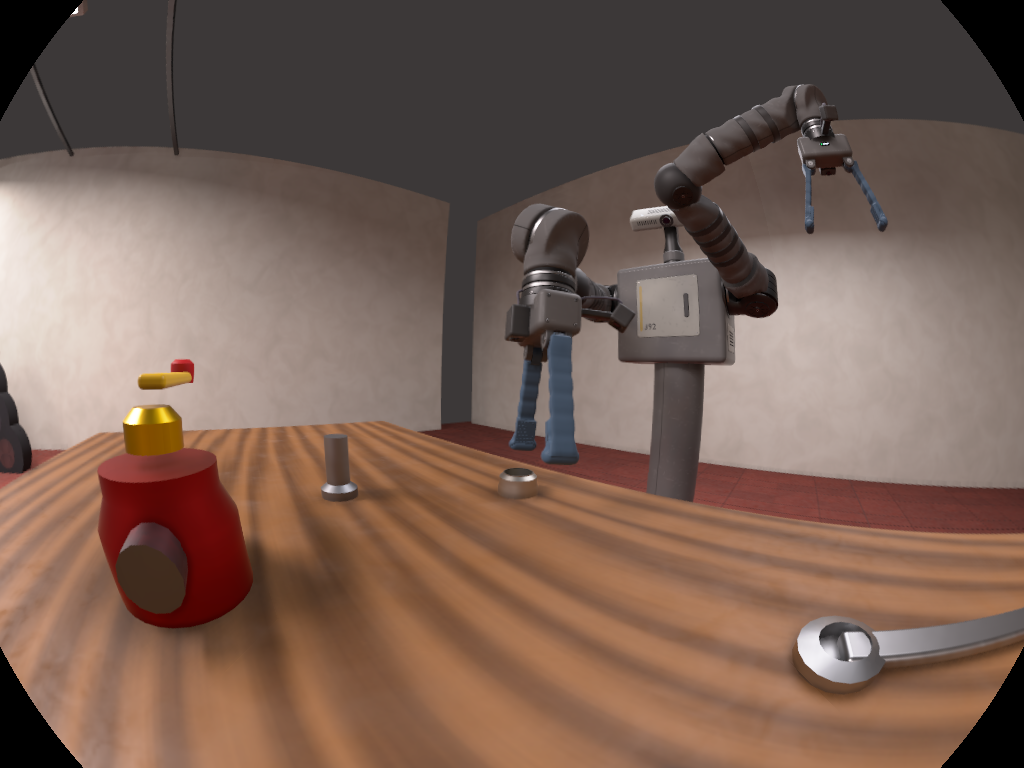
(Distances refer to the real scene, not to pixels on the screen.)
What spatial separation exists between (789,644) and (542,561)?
0.19m

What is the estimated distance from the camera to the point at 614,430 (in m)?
4.47

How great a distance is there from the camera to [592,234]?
4.63 meters

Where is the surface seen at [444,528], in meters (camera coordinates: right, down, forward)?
(-0.062, 0.132, 0.295)

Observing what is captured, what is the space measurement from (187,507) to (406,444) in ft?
1.74

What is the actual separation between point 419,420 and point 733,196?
5.59 m

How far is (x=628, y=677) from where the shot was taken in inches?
4.63

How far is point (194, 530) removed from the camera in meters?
0.12

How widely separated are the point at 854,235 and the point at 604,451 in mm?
4078

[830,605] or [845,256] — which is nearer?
[830,605]

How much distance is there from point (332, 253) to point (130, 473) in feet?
17.29

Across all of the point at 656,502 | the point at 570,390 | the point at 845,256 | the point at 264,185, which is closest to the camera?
the point at 570,390

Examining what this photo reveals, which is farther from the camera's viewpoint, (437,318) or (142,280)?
(437,318)

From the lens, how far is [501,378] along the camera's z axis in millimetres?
6062

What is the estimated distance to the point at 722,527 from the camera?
27.2 cm

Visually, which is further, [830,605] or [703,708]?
[830,605]

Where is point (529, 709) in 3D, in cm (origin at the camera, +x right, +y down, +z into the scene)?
(0.8, 14.0, 10.3)

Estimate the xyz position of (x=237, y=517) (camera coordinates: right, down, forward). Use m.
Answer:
(-0.177, 0.086, 0.162)

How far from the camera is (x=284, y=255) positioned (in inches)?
151.89

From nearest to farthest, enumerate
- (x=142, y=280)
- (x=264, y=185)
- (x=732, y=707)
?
1. (x=732, y=707)
2. (x=142, y=280)
3. (x=264, y=185)

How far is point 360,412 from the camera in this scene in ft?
15.85

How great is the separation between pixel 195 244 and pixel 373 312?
2.93 metres

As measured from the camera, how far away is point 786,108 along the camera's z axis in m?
0.32
